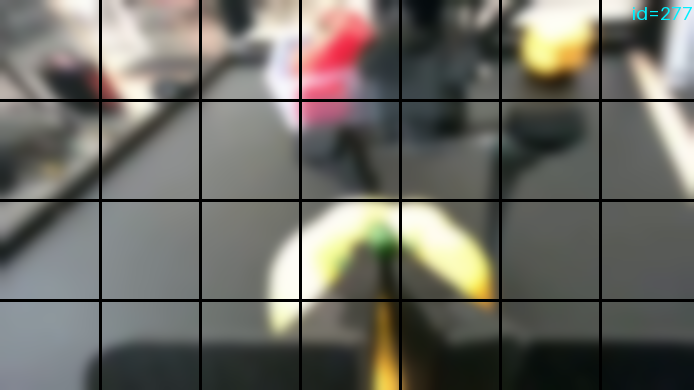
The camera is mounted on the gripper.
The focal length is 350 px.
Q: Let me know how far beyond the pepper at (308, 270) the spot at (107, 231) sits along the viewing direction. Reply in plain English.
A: The gap is 30.3 cm.
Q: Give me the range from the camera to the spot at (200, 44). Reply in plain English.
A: 351.6 cm or so.
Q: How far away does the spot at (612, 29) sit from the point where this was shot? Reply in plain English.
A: Estimated at 52.3 cm.
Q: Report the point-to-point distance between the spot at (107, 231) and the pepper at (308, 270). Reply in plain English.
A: Around 41.0 cm, point to point.
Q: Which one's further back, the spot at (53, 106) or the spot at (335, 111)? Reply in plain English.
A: That would be the spot at (53, 106).
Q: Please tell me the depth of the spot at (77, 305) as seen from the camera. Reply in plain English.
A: Approximately 34.1 cm.
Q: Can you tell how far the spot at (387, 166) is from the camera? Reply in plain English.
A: It's 41.4 cm away.
